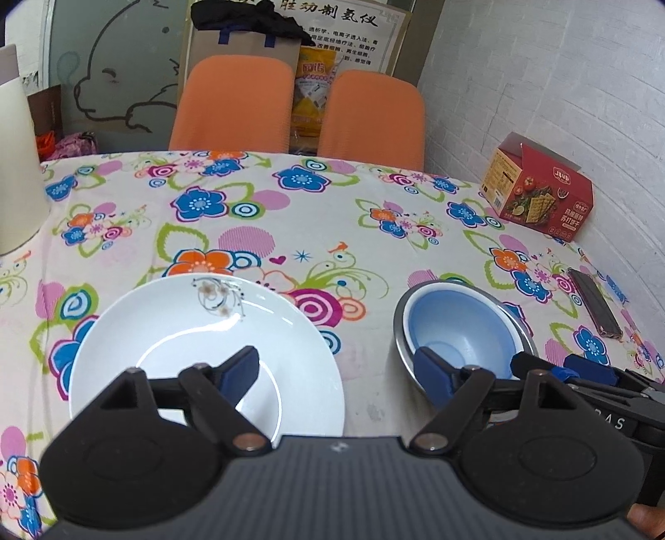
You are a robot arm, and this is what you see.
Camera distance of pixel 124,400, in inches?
2.7 in
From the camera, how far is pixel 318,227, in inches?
15.0 in
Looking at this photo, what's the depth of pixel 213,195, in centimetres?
38.4 cm
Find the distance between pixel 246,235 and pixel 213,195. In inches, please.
4.0 in
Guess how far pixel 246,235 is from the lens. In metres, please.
0.338 m
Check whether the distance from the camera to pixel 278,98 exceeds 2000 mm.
no
